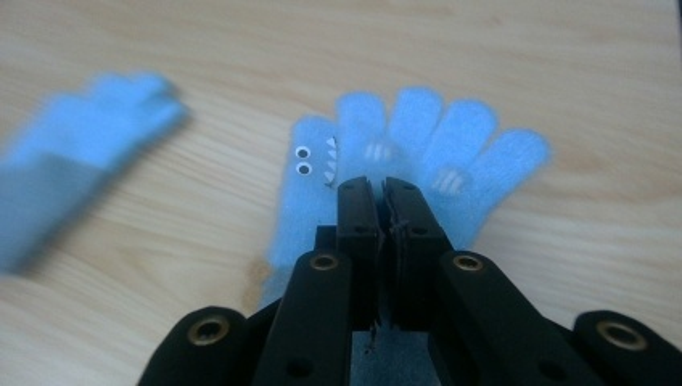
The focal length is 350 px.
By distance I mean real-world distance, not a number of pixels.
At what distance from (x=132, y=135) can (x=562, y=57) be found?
0.255m

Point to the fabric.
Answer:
(382, 193)

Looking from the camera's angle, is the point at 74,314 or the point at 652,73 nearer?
the point at 74,314

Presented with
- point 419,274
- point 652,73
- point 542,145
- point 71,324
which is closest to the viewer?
point 419,274

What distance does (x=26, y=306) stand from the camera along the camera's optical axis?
15.5cm

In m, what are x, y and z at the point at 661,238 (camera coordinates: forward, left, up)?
(0.155, -0.143, -0.021)

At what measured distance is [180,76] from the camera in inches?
8.74

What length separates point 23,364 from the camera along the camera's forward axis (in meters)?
0.143

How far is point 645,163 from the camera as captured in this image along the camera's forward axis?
0.174 meters

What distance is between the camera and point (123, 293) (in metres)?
0.155

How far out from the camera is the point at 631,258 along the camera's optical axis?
0.151 meters

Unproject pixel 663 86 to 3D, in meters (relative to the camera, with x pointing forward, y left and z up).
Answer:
(0.198, -0.184, 0.061)

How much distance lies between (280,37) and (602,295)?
22.8cm

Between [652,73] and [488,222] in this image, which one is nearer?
[488,222]

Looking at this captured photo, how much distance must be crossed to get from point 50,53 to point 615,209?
353mm

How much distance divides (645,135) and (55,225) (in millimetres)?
300

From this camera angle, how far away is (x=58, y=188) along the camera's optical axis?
6.64 inches

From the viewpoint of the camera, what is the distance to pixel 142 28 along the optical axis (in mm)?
249
